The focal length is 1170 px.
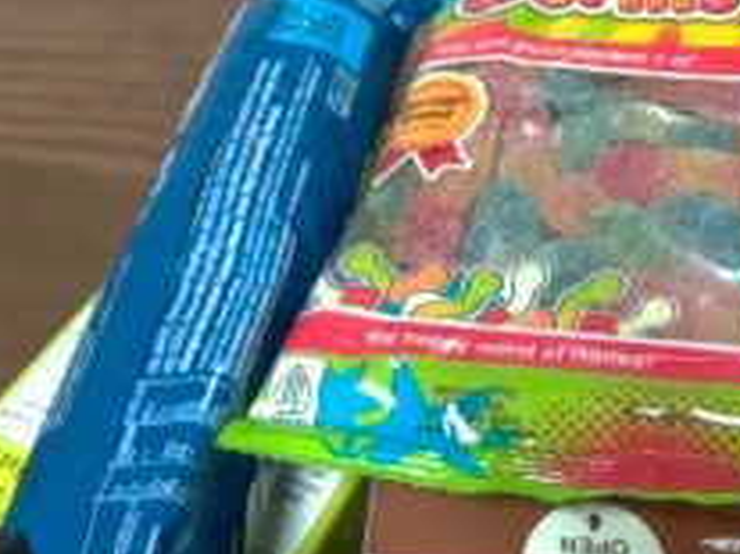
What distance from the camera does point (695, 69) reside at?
0.774 feet

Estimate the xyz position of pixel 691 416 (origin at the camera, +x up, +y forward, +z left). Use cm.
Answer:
(-2.3, 18.7, -5.3)

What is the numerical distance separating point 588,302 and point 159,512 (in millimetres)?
79

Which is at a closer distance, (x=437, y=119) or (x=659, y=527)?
(x=659, y=527)

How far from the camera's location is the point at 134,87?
0.373 m

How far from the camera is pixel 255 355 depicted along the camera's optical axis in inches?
8.42

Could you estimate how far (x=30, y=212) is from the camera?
1.114 ft

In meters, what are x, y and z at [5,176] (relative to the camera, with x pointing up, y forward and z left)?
(0.029, 0.350, 0.101)

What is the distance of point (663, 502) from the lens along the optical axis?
194 mm

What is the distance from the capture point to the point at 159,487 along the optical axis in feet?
0.642

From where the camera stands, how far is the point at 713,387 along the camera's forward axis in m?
0.189

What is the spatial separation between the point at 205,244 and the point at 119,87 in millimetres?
160

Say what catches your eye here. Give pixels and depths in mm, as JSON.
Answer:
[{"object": "candy bags", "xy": [666, 219], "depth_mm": 214}]

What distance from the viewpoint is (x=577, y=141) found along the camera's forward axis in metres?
0.230

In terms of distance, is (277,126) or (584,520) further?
(277,126)

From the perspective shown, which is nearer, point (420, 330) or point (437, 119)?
point (420, 330)

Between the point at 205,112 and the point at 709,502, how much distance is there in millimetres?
137
